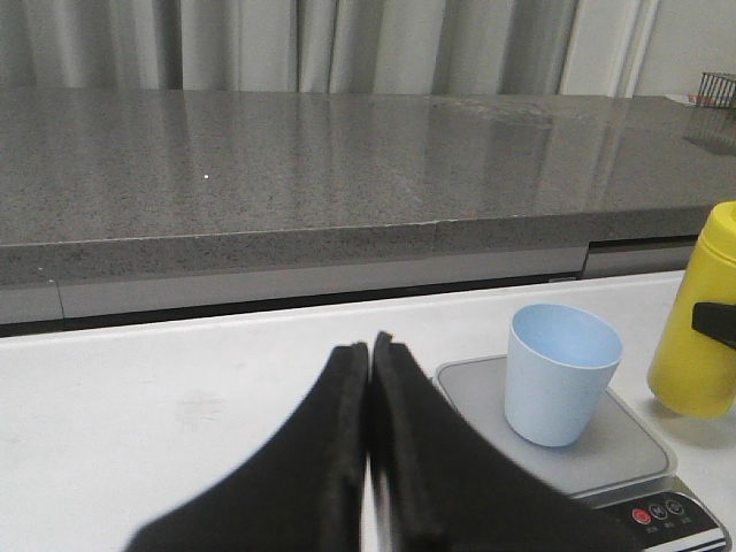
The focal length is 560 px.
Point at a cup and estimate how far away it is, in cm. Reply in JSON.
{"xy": [566, 350], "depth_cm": 41.2}
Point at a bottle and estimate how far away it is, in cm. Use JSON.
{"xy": [691, 378], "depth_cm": 43.0}
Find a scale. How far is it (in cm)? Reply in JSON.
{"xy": [616, 468], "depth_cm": 39.2}
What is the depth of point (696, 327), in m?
0.411
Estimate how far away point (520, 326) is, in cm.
40.1
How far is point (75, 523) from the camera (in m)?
0.365
